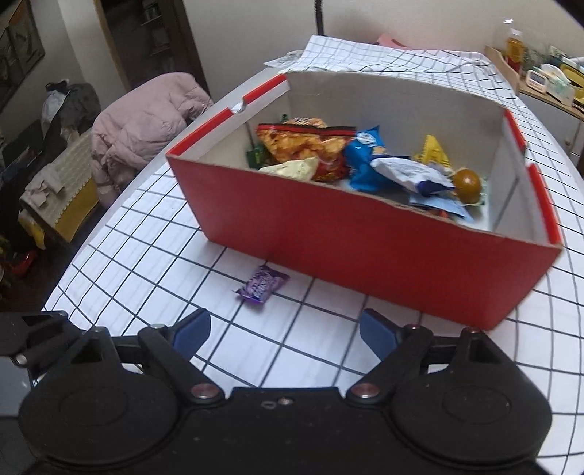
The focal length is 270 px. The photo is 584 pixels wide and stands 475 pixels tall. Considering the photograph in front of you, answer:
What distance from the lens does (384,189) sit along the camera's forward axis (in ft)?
0.895

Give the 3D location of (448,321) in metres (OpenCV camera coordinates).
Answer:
(0.129, 0.058, 0.184)

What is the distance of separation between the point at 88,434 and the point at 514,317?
27.3cm

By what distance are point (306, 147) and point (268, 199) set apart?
0.117m

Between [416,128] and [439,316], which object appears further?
[416,128]

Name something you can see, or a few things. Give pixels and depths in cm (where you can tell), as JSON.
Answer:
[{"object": "pink jacket", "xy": [146, 121], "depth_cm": 82.6}, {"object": "cluttered shelf", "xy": [548, 80]}]

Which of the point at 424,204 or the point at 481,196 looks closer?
the point at 424,204

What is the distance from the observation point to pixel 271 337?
20.3 cm

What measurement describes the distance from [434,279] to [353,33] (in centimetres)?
109.2

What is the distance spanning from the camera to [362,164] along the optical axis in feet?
0.874

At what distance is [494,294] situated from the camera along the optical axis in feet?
0.440

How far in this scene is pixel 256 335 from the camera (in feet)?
0.675

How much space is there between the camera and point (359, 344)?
0.188 metres

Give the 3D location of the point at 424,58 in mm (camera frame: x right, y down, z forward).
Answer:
(430, -598, 615)

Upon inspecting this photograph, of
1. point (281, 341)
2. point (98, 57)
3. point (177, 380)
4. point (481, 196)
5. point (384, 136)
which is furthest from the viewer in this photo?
point (98, 57)

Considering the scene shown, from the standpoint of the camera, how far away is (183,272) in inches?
10.14

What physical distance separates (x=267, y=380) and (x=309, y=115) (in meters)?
0.314

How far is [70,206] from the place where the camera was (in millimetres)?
1324
